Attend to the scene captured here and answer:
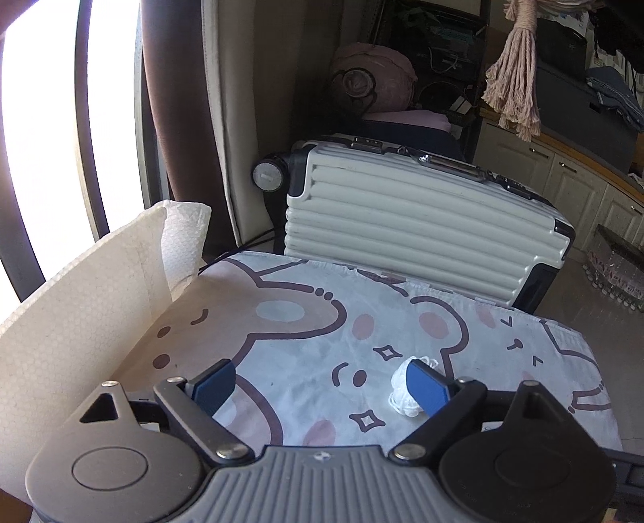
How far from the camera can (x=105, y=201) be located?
1.172 ft

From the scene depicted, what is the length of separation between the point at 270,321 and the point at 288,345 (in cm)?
4.9

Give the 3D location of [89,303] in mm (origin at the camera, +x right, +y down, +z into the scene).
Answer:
(-240, 11, 244)

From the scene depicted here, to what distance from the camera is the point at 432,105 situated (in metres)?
0.894

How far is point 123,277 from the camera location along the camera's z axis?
28.9 centimetres

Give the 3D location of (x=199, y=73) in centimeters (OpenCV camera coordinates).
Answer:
(-15.9, -28.7, 29.1)

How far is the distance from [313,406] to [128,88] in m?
0.534

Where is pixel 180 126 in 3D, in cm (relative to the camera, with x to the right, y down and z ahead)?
(-19.8, -23.5, 34.3)

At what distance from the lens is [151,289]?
350 mm

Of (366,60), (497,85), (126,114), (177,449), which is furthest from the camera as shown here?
(366,60)

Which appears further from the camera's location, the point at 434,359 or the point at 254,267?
the point at 254,267

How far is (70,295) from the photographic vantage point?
219 millimetres

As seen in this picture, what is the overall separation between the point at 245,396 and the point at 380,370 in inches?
6.23

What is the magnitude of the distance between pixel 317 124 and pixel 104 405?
2.303ft

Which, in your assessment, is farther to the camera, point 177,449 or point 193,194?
point 193,194

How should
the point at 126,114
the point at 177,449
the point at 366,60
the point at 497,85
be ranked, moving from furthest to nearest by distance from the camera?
the point at 366,60
the point at 126,114
the point at 497,85
the point at 177,449

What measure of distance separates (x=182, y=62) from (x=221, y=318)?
0.356 meters

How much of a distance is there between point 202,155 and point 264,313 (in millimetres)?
251

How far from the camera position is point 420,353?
0.368 m

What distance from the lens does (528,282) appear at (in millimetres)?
424

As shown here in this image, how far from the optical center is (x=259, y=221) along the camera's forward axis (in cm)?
51.7

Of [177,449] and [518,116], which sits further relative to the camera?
[518,116]

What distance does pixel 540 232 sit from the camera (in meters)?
0.370
